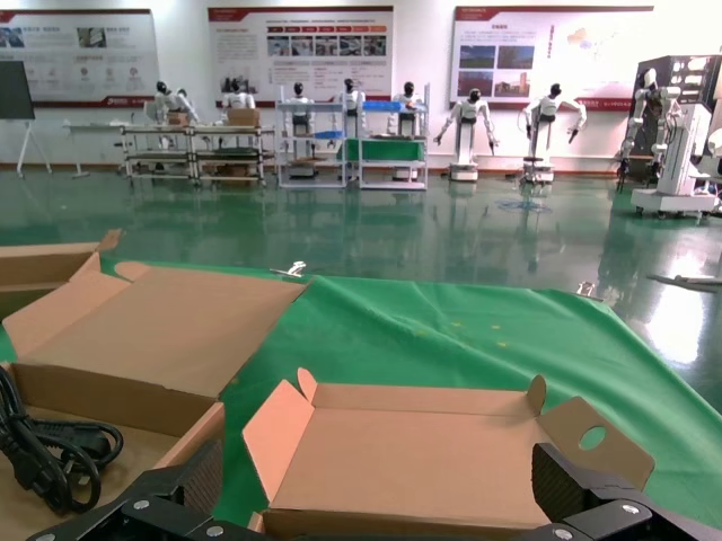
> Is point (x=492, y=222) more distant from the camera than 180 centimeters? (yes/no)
yes
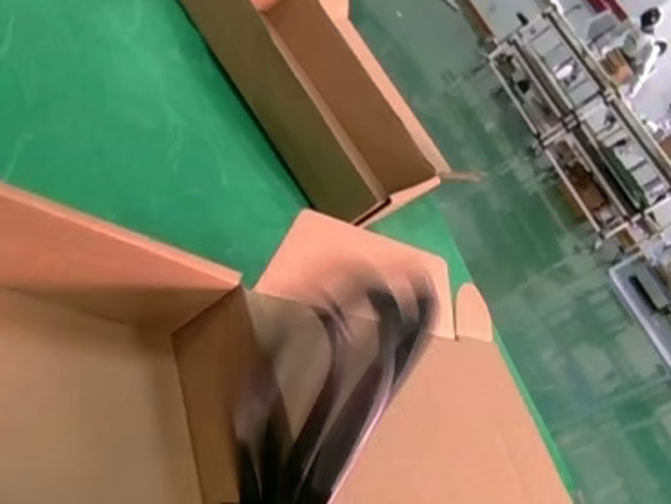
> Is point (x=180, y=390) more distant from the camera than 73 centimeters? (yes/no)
no
